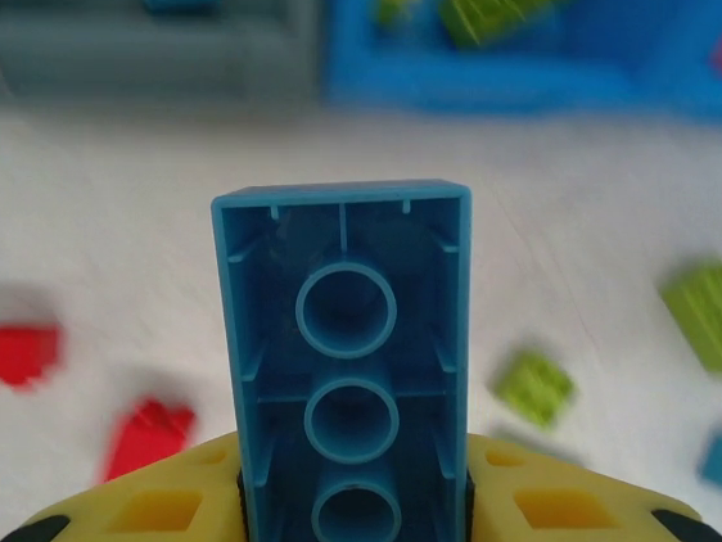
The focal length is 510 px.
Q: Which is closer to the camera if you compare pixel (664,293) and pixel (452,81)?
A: pixel (452,81)
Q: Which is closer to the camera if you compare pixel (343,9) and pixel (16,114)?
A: pixel (343,9)
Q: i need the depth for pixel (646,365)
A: 293 millimetres
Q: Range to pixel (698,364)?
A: 300 millimetres
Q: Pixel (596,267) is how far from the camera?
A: 288 millimetres
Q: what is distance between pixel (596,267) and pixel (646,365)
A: 65 millimetres
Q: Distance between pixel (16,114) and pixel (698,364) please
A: 391 millimetres
